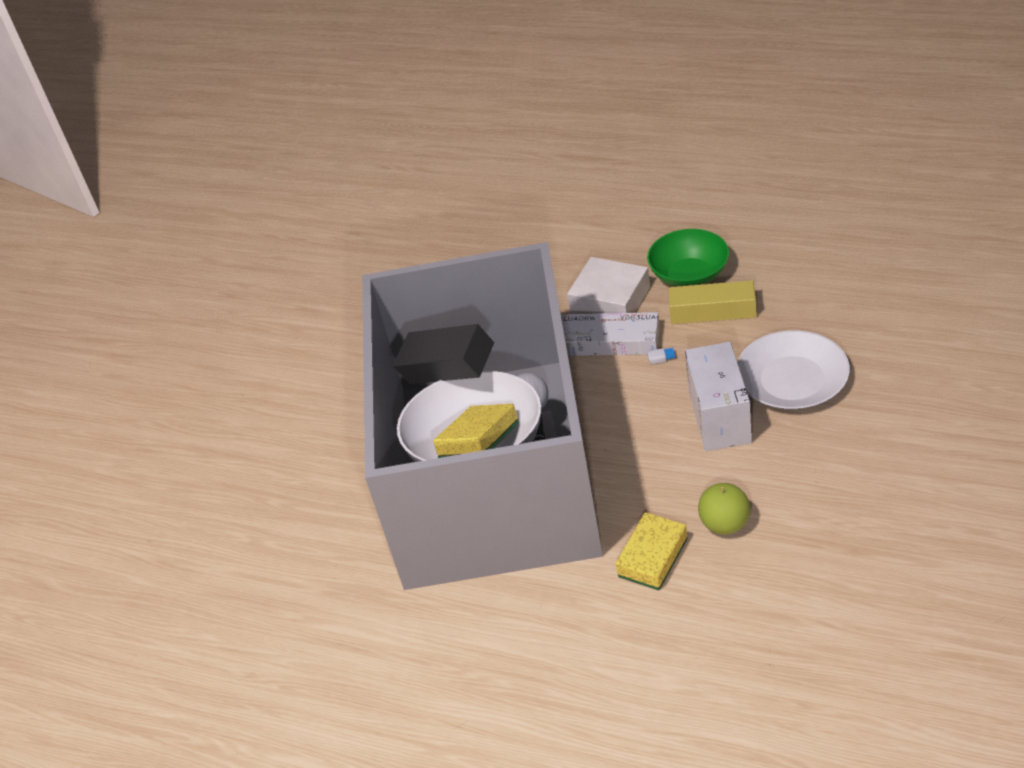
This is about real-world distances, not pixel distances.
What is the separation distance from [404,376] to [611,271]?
1.390 feet

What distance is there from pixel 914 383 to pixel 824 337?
141 mm

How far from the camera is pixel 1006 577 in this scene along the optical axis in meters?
1.65

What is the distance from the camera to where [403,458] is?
6.255ft

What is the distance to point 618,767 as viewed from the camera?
154.9 cm

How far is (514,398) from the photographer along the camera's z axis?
1.81m

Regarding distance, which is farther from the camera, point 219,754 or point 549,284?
point 549,284

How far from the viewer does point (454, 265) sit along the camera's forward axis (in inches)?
74.24

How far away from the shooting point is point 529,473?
1.64 m

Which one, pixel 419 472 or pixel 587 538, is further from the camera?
pixel 587 538

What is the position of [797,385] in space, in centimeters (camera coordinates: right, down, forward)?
(39.8, 0.2, 191.9)

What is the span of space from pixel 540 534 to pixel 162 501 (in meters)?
0.58

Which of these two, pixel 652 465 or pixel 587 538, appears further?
pixel 652 465

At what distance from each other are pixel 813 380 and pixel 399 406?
1.916 feet

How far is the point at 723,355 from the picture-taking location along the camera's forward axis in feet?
6.14

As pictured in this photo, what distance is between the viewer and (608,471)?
1.87 meters

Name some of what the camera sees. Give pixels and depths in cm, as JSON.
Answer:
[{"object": "plug", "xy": [660, 355], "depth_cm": 199.1}, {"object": "box", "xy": [608, 288], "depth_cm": 207.2}]

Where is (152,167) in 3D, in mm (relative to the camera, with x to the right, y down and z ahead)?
(-675, -406, 2582)
